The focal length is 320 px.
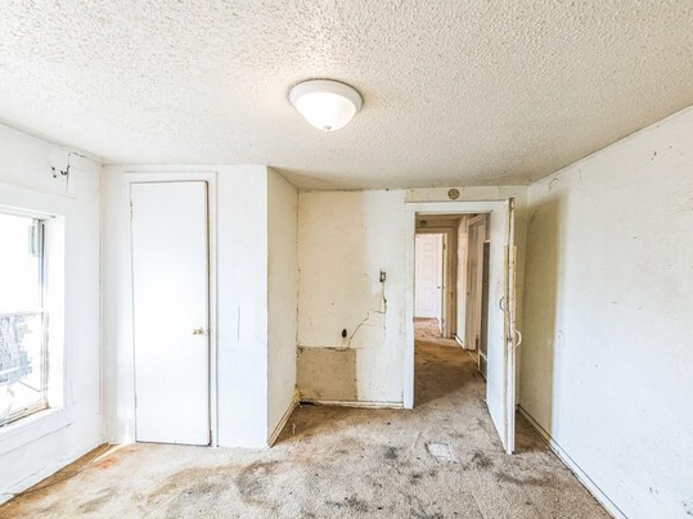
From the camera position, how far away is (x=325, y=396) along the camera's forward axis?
3189 millimetres

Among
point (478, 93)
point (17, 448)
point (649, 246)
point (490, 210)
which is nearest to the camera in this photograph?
point (478, 93)

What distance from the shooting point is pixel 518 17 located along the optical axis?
881mm

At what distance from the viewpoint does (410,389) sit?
3076 millimetres

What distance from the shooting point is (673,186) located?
1.44 m

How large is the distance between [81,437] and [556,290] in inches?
143

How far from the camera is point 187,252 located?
7.93 feet

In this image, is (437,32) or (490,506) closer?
(437,32)

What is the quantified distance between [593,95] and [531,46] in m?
0.53

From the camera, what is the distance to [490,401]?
2896 mm

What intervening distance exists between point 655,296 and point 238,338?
254 cm

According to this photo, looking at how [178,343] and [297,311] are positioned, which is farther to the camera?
[297,311]

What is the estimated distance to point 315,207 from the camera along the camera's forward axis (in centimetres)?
320

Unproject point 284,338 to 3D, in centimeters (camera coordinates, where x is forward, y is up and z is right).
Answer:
(284, -70, -54)

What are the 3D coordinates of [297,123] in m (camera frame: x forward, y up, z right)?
(1.64, 0.70, -0.25)

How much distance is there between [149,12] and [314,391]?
306 cm

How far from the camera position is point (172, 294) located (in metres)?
2.43

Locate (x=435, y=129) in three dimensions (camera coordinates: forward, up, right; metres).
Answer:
(1.67, 0.69, 0.48)

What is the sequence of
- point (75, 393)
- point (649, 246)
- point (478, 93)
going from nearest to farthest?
point (478, 93) < point (649, 246) < point (75, 393)

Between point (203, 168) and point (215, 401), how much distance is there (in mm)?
1758

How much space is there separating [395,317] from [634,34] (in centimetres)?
257

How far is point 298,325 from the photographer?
3.23 metres

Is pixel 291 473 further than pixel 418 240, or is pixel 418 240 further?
pixel 418 240
